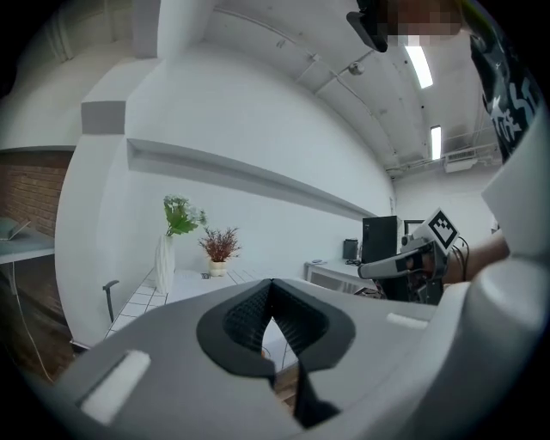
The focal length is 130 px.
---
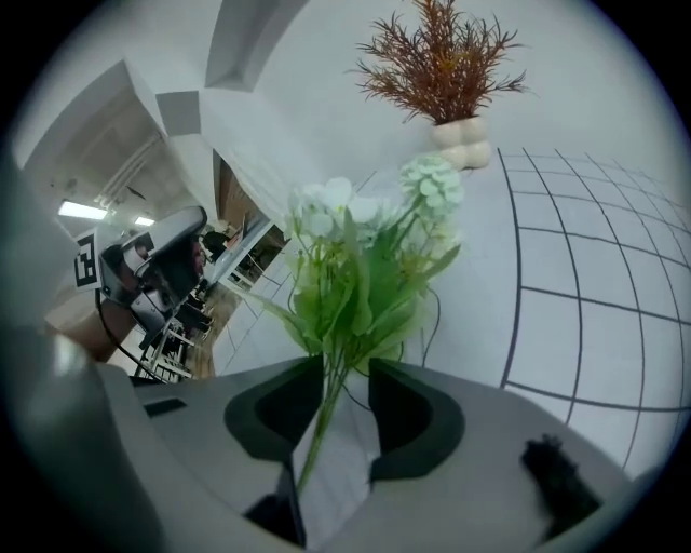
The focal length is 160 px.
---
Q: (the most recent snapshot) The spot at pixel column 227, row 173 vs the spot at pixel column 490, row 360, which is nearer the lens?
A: The spot at pixel column 490, row 360 is closer.
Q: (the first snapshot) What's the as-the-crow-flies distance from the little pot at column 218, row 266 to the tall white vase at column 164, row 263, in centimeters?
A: approx 30.5 centimetres
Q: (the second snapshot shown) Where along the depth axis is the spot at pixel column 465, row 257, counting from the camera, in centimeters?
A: Roughly 12.8 centimetres from the viewpoint.
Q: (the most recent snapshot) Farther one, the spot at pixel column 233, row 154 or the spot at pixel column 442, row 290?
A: The spot at pixel column 233, row 154 is the farther one.
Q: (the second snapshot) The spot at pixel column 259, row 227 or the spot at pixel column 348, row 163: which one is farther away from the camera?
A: The spot at pixel column 259, row 227, by depth.
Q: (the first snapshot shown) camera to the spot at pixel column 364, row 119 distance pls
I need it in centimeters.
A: Its depth is about 147.1 centimetres.
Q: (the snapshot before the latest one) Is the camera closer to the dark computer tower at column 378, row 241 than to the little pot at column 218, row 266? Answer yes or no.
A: no
